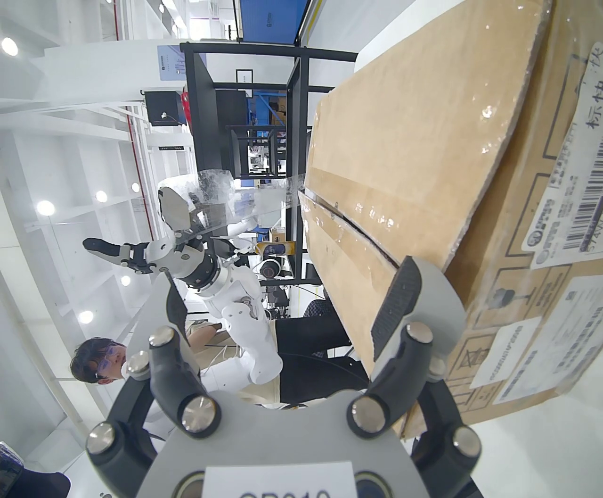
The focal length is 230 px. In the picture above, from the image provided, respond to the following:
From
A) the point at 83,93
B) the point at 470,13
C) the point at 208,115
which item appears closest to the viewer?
the point at 470,13

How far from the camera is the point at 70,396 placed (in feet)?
7.79

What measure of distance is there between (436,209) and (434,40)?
81 millimetres

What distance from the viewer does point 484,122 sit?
78mm

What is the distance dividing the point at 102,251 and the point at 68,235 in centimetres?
433.3

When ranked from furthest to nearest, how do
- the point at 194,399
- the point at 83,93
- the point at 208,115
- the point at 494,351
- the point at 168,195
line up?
the point at 83,93
the point at 208,115
the point at 168,195
the point at 494,351
the point at 194,399

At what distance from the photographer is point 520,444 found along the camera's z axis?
8.35 inches

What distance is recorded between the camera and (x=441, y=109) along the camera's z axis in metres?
0.10

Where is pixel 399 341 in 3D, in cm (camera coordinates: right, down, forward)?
(3.3, 3.1, 7.3)

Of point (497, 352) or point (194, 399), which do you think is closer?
point (194, 399)

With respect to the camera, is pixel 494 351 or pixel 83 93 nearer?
pixel 494 351

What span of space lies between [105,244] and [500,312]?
398 mm

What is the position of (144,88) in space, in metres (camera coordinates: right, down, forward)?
(-2.294, -2.397, 3.341)

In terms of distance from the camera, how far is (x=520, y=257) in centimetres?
10.2

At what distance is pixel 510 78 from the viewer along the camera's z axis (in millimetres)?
68

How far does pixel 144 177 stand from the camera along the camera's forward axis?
4.84m

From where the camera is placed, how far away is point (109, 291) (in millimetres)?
3898

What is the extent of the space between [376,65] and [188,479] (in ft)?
0.71

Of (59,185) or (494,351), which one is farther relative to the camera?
(59,185)

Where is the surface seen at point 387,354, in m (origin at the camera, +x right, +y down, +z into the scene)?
(0.030, 0.036, 0.075)

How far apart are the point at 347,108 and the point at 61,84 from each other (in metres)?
4.79

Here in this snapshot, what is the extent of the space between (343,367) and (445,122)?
0.87m

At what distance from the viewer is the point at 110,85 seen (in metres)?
3.11
